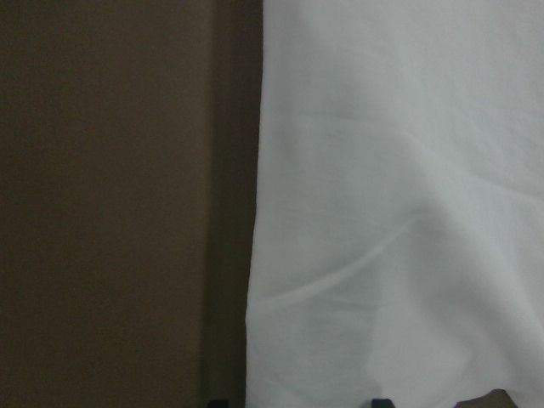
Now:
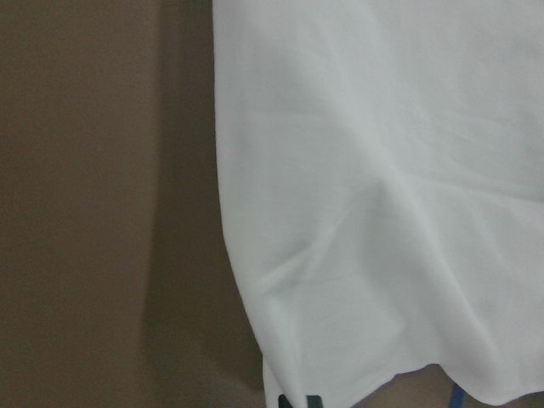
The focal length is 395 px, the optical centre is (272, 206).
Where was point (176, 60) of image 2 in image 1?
[230, 63]
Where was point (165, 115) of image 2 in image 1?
[219, 120]
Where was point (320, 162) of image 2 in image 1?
[381, 169]
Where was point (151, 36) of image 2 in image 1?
[205, 38]
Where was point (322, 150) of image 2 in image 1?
[382, 155]
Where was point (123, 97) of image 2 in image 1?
[176, 102]
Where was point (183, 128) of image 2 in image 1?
[237, 134]
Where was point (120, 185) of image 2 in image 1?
[173, 195]
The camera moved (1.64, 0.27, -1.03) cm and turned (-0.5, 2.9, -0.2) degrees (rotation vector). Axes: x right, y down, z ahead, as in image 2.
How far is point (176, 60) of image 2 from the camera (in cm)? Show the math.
Match in image 1: (230, 63)
Lens distortion: small
Without the rotation = (230, 63) rotated by (0.5, -2.9, 0.2) degrees = (210, 58)
Parallax in x = 210 - 176 = 34 px
Pixels from centre = 210 - 272 = -62 px
Depth = (focal length × move right - pixels from centre × move ahead) / parallax = (395 × 1.64 - (-62) × (-1.03)) / 34 = (647.8 - 63.86) / 34 = 583.94 / 34 = 17.2 cm
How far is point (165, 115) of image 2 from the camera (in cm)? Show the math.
Match in image 1: (219, 120)
Lens distortion: small
Without the rotation = (219, 120) rotated by (0.5, -2.9, 0.2) degrees = (199, 115)
Parallax in x = 199 - 165 = 34 px
Pixels from centre = 199 - 272 = -73 px
Depth = (focal length × move right - pixels from centre × move ahead) / parallax = (395 × 1.64 - (-73) × (-1.03)) / 34 = (647.8 - 75.19) / 34 = 572.61 / 34 = 16.8 cm
